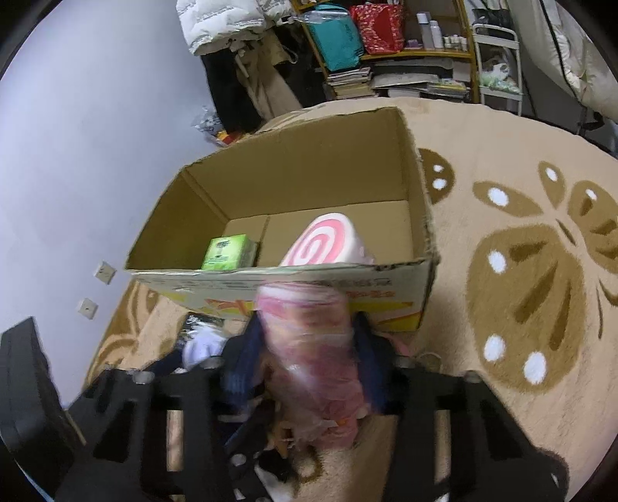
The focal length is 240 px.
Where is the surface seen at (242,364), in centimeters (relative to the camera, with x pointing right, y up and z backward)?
(-2.3, -3.9, -7.7)

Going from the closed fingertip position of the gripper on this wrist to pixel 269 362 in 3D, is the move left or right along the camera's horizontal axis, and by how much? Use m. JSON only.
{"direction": "left", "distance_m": 0.020}

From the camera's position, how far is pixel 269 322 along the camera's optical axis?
0.11m

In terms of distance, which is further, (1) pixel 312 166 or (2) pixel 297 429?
(1) pixel 312 166

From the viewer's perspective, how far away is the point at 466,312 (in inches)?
6.26

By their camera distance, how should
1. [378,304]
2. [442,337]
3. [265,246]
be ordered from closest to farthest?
[378,304] → [442,337] → [265,246]

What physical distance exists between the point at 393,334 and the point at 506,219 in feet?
0.55

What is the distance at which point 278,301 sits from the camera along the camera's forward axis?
0.11 metres

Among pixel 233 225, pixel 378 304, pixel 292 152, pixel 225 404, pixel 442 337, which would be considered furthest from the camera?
pixel 233 225

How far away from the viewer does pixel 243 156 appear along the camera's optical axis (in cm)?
21.8

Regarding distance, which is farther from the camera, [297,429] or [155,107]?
[155,107]

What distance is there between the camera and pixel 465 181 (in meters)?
0.22

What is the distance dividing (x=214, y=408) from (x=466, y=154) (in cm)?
35.1

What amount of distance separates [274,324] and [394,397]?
0.06 metres

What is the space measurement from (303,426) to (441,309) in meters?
0.14

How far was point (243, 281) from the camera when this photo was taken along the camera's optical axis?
128 mm

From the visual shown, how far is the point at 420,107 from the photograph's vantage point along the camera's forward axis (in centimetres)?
34.2

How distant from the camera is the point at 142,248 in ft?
0.65

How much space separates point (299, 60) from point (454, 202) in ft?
3.72

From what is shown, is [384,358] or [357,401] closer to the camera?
[384,358]

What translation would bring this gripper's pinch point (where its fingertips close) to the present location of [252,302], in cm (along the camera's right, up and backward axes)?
(-4.0, 0.4, -3.2)

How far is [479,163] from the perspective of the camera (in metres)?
0.23

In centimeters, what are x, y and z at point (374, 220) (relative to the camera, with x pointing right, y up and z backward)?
(6.7, 3.7, -23.7)

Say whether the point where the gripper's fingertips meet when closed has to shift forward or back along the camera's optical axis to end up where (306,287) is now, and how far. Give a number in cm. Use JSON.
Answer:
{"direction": "back", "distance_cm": 2.0}

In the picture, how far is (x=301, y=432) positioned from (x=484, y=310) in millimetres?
165

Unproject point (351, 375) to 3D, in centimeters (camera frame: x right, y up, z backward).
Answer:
(2.2, -6.1, -10.9)

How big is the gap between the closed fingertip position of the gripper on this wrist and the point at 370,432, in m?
0.11
